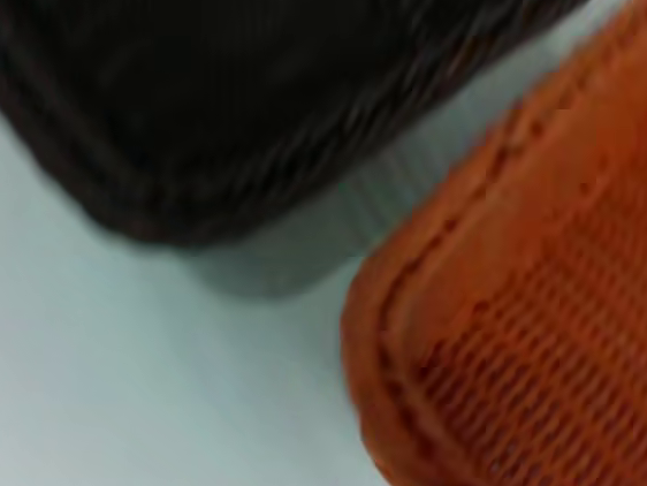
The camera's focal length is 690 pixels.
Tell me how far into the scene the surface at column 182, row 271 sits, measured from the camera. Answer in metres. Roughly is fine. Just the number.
0.27
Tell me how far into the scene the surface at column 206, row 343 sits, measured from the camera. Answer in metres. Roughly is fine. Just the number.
0.27
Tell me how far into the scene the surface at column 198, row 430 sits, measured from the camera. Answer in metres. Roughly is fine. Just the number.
0.26
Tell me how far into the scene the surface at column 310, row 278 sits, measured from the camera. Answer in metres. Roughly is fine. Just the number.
0.28
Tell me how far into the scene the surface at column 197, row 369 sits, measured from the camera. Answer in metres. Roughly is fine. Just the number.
0.26
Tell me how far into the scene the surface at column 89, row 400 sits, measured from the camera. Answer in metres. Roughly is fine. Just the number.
0.25
